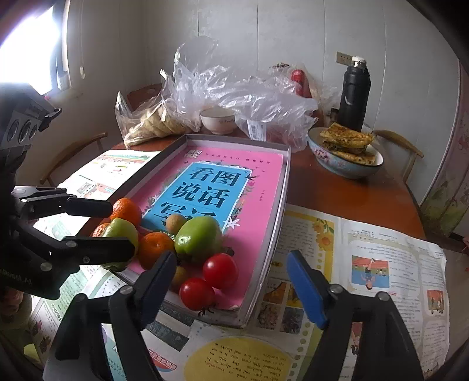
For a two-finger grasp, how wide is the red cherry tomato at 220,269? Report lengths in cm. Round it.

3

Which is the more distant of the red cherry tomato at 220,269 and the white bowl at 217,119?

white bowl

